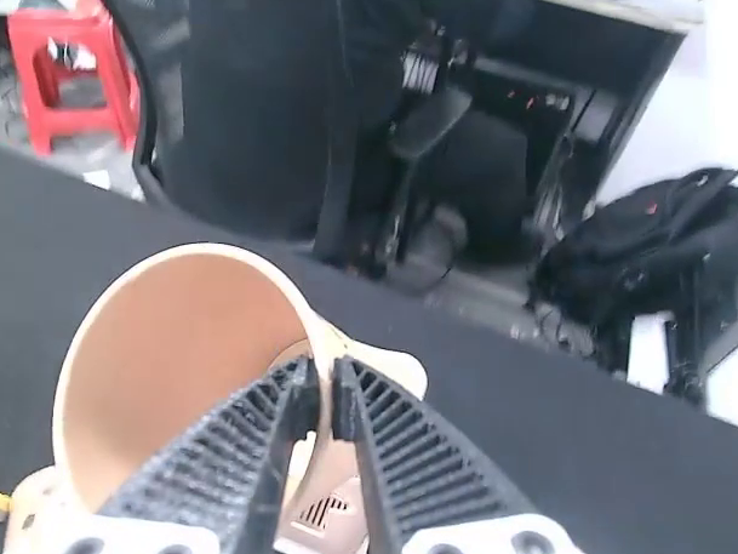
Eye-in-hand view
- 0.16 meters — is the point at <647, 542> closer than that to the camera?
- no
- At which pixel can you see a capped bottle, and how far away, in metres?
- I can't spot any capped bottle.
